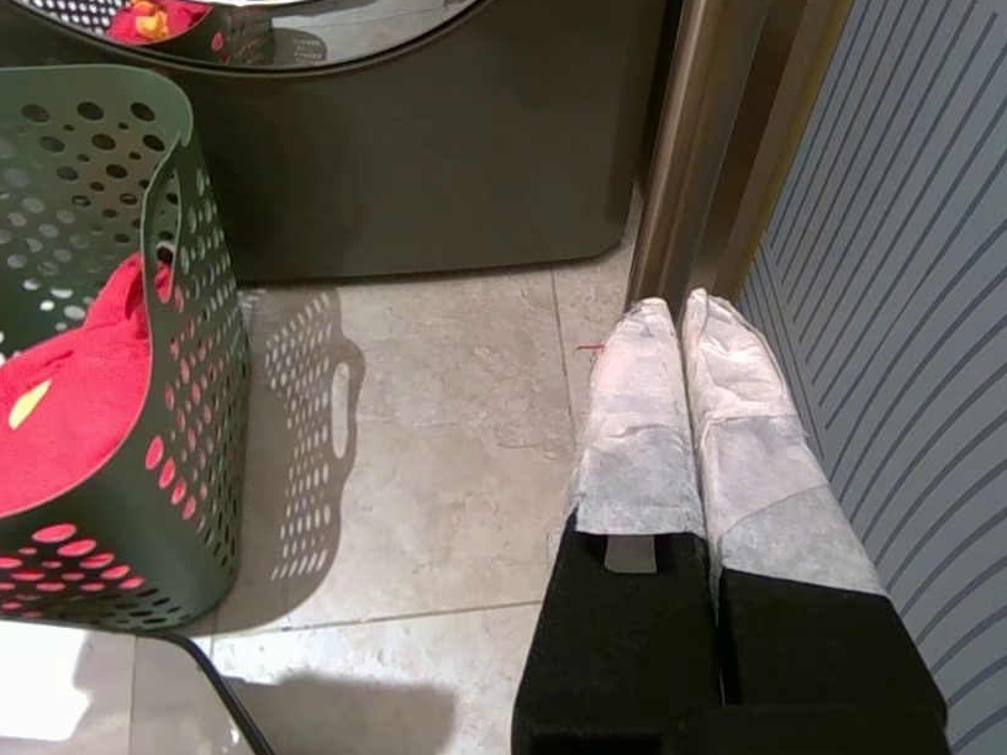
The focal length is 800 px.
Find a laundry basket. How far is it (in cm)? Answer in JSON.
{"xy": [3, 174], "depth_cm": 69.7}
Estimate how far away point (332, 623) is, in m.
0.719
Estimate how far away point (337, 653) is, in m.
0.704
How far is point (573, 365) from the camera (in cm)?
91.0
